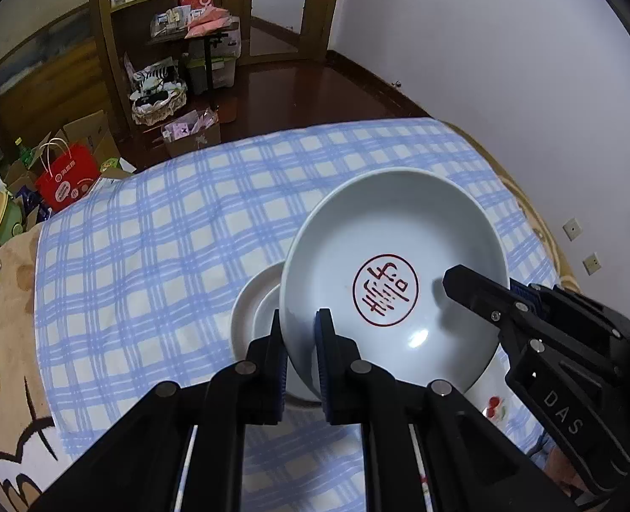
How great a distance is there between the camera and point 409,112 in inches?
55.37

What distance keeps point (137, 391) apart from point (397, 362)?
26.0 centimetres

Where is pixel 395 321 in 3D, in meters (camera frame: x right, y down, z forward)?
(0.047, 0.039, 0.145)

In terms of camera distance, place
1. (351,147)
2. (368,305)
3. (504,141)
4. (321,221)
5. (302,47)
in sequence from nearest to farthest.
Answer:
(321,221) → (368,305) → (351,147) → (504,141) → (302,47)

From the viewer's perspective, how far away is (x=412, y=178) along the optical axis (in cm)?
11.6

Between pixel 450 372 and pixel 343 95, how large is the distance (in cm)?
171.9

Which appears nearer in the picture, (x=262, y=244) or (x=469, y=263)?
(x=469, y=263)

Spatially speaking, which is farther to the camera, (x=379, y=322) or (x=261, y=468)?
(x=261, y=468)

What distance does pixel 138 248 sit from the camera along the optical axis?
281 mm

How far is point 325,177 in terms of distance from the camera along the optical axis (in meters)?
0.374

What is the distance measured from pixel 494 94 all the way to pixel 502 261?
1358 millimetres

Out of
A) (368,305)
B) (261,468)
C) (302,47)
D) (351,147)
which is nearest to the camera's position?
(368,305)

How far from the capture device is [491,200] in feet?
1.335

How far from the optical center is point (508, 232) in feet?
1.242

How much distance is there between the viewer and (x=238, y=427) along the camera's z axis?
0.054 metres

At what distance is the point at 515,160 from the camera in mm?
947

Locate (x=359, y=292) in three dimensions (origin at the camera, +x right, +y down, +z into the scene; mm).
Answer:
(25, 20, 143)

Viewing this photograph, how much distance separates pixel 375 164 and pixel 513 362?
1.244 ft

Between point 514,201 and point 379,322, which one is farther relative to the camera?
point 514,201

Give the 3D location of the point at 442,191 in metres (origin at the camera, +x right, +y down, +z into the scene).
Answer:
(0.065, -0.032, 0.117)

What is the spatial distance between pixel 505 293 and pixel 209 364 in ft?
0.839

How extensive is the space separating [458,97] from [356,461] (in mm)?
1555

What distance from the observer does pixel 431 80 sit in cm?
114.7
